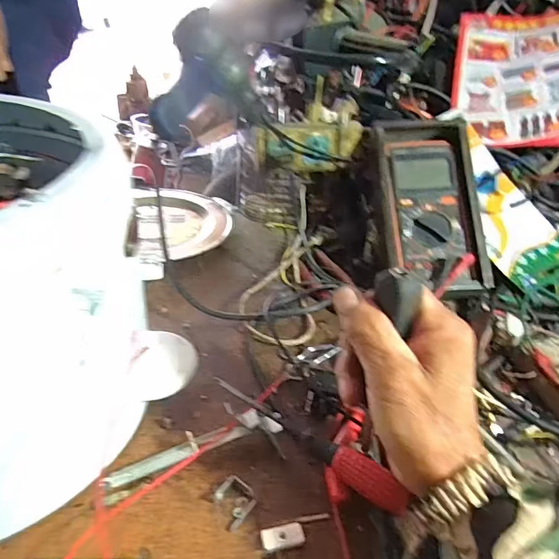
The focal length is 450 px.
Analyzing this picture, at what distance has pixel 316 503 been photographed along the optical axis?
316mm

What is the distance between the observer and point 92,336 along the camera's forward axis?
10.29 inches

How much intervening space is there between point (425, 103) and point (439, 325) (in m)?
0.510

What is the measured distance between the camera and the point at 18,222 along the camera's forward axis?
0.210 metres

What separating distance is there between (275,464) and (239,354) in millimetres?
112

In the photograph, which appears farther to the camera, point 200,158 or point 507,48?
point 200,158

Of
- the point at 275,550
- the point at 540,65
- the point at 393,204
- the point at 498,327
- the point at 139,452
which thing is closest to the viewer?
the point at 275,550

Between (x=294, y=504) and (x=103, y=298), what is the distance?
0.193m

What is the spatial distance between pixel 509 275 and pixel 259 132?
0.325m

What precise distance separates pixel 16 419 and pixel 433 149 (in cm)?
47.7

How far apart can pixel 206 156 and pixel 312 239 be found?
1.373 metres

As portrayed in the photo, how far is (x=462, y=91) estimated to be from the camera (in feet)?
2.135

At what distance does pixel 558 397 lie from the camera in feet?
1.254

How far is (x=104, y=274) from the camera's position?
258 millimetres

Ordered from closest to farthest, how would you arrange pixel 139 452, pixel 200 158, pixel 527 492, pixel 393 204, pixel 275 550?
pixel 527 492 < pixel 275 550 < pixel 139 452 < pixel 393 204 < pixel 200 158

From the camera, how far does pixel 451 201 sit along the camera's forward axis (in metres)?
0.501

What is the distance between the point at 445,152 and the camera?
1.687 ft

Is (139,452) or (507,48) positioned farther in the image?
(507,48)

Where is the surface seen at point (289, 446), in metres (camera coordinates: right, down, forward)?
(0.008, 0.132, 0.356)

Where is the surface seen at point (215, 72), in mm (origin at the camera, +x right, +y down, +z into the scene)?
(-71, -230, 501)

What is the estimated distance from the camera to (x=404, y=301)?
257 millimetres

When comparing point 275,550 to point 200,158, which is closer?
point 275,550

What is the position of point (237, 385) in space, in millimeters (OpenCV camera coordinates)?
(-37, 93, 394)
